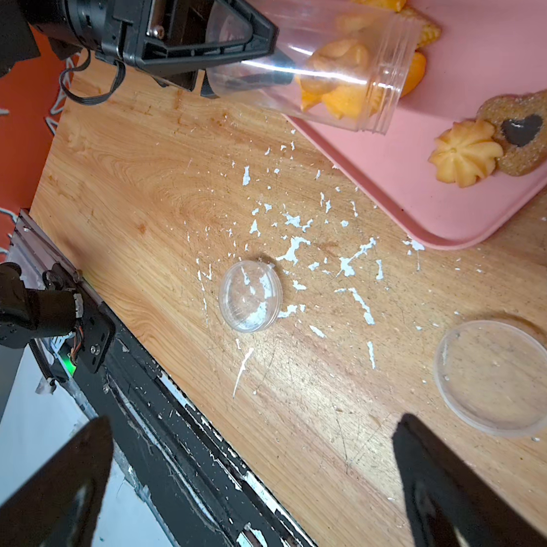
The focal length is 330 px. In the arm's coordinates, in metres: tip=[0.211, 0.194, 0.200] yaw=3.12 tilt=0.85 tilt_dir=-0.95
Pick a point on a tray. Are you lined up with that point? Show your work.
Tray: pixel (456, 203)
Going straight down, the gripper lands at: (398, 359)
Error right in the picture: about 0.047 m
Error up in the picture: about 0.104 m
Picture right, in the arm's axes = (cos(yaw), sin(yaw)) = (cos(3.12), sin(3.12)) = (-1.000, 0.022)
Picture up, in the arm's axes = (-sin(yaw), cos(yaw)) = (-0.022, -1.000)
Move = error right * picture right + error up * picture up = 0.047 * (-1.000, 0.022) + 0.104 * (-0.022, -1.000) = (-0.049, -0.103) m
Goal = tip + move = (0.211, 0.194) + (-0.049, -0.103) = (0.162, 0.091) m
Length of the move = sqrt((-0.049)^2 + (-0.103)^2) = 0.114 m
Lined up (within 0.02 m)? 0.114 >= 0.02, so no
